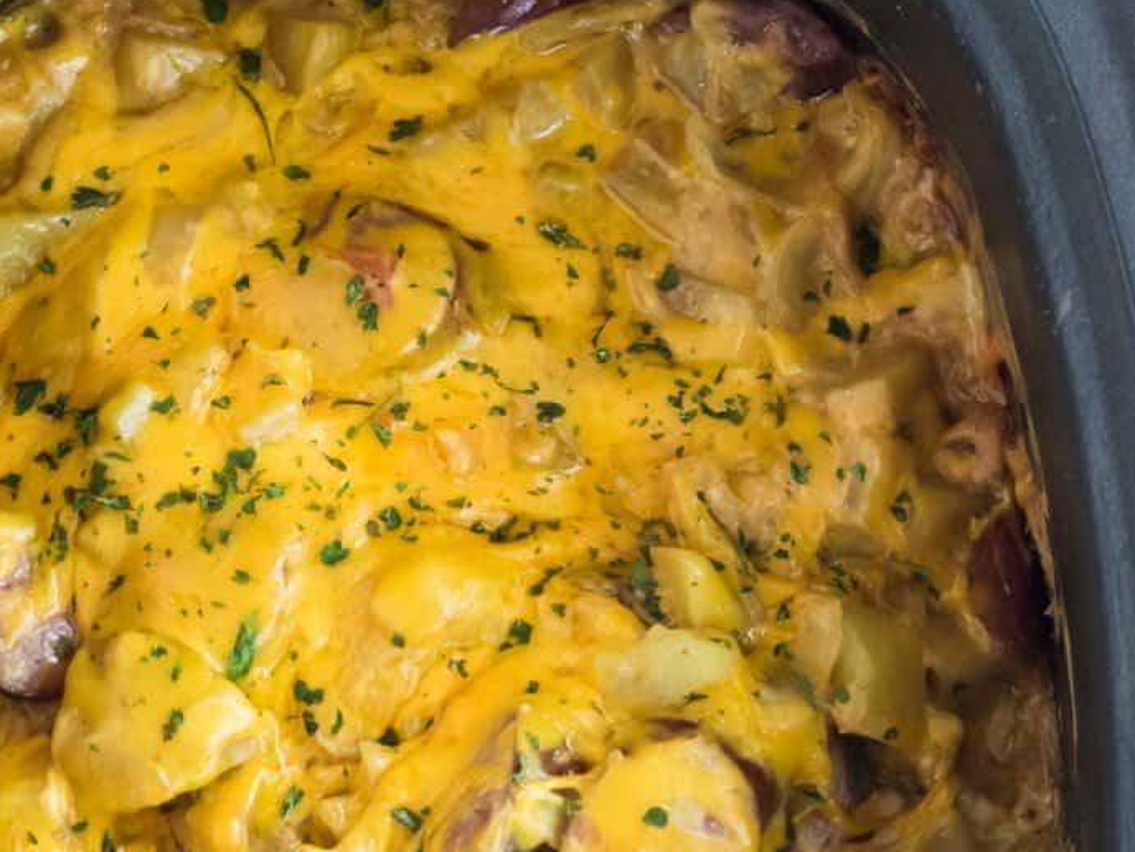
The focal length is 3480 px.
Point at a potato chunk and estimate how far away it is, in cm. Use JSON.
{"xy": [147, 724], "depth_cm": 52.4}
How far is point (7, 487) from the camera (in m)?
0.55
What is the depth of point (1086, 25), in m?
0.49
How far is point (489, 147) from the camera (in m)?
0.55
